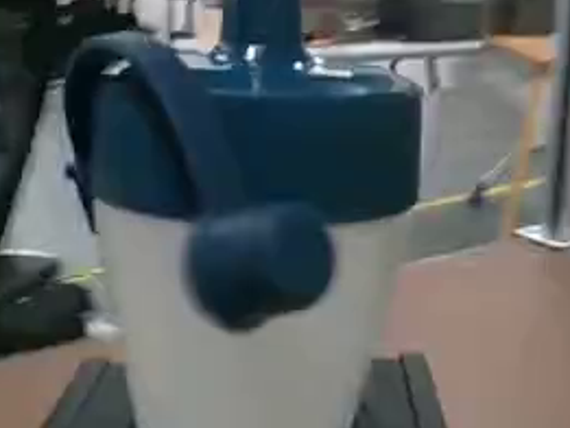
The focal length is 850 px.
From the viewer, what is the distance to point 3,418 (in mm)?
441

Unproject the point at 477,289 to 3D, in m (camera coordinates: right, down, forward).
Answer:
(0.139, 0.053, 0.615)

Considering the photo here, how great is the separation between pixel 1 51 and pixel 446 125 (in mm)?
2273

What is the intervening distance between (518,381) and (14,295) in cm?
51.1

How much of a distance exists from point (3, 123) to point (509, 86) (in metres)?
2.488

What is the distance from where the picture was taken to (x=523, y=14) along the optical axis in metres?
2.819

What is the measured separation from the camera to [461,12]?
2.568m

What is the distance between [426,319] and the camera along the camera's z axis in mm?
563

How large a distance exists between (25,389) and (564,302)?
0.358 metres

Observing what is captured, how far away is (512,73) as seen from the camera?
10.238ft

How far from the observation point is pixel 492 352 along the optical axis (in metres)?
0.517

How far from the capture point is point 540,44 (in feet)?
8.508

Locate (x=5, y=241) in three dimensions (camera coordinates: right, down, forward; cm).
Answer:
(-32.7, 3.0, 100.6)

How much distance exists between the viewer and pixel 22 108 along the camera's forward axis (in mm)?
999
